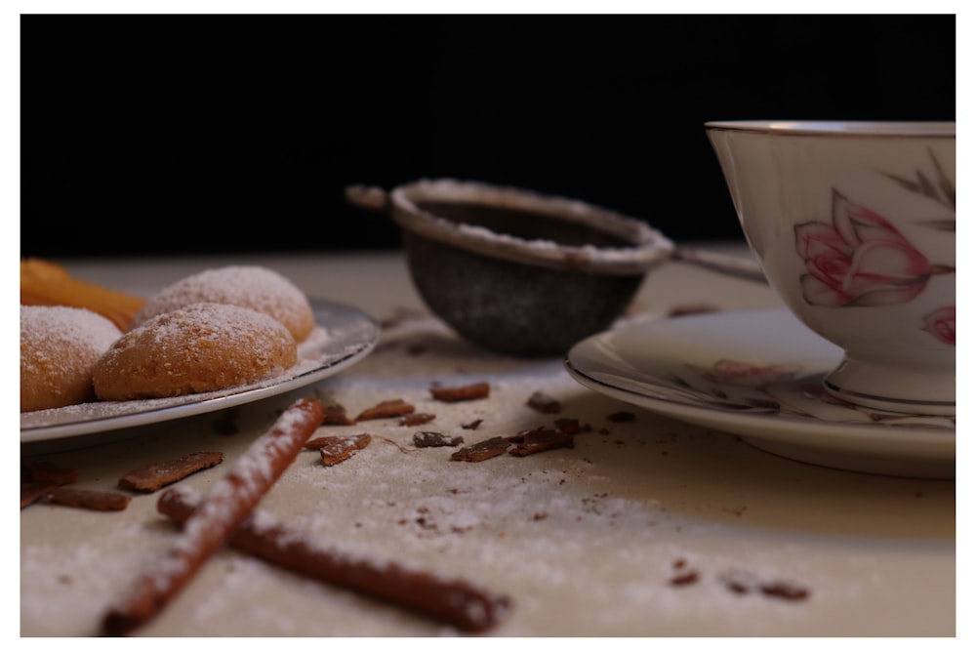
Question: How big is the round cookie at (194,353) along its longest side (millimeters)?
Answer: 42 millimeters.

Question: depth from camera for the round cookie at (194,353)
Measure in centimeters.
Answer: 31.4 centimeters.

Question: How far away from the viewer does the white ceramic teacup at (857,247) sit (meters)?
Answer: 0.298 meters.

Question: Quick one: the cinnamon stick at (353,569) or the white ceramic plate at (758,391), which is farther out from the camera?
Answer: The white ceramic plate.

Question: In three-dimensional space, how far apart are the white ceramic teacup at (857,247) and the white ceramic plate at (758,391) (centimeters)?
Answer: 4.8 centimeters.

